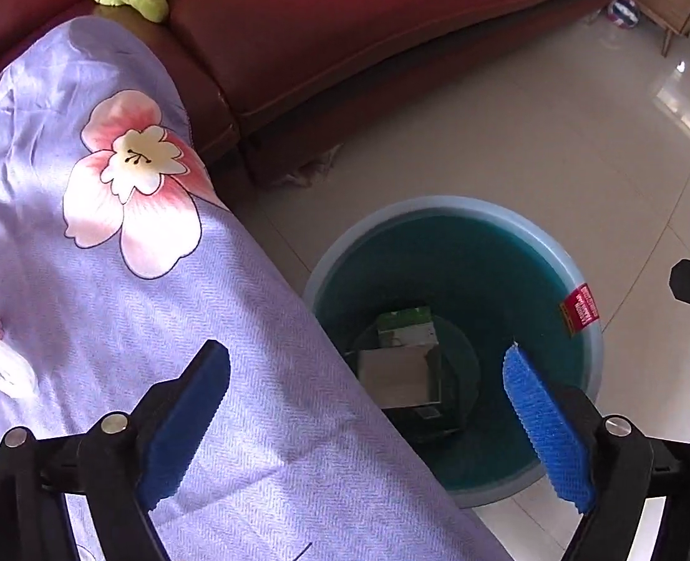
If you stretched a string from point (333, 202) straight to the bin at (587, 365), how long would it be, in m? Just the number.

0.631

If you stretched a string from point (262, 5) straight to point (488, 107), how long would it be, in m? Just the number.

0.682

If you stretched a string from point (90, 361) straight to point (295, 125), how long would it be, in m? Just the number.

0.474

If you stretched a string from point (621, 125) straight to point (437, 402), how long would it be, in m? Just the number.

1.101

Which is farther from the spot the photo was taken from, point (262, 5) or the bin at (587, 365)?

point (262, 5)

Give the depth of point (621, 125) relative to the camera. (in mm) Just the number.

882

